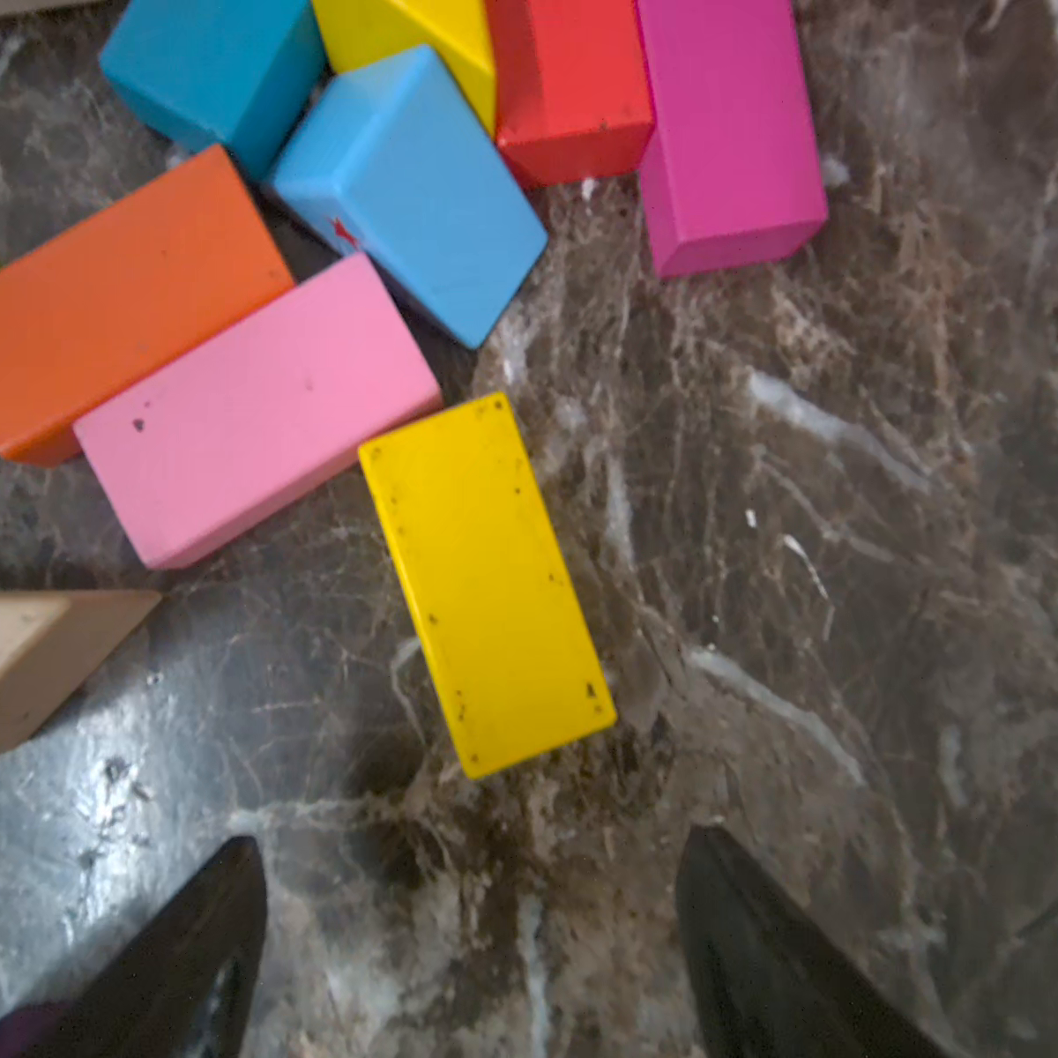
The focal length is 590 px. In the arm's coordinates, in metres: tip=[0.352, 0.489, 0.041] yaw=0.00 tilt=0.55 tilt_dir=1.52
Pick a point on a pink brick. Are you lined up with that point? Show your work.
Pink brick: pixel (256, 412)
Where the gripper would land: (475, 810)
Offset right in the picture ≈ -0.041 m
Offset up in the picture ≈ 0.070 m
Picture right, in the arm's axes = (cos(yaw), sin(yaw)) = (cos(0.00), sin(0.00)) = (1.000, 0.000)
Picture up, in the arm's axes = (-sin(yaw), cos(yaw)) = (0.000, 1.000)
Move = offset right × picture right + offset up × picture up = -0.041 × (1.000, 0.000) + 0.070 × (0.000, 1.000) = (-0.041, 0.070) m
Goal = tip + move = (0.352, 0.489) + (-0.041, 0.070) = (0.311, 0.559) m
Distance to move = √((-0.041)² + 0.070²) = 0.081 m
Lined up (within 0.02 m)? 0.081 ≥ 0.02, so no
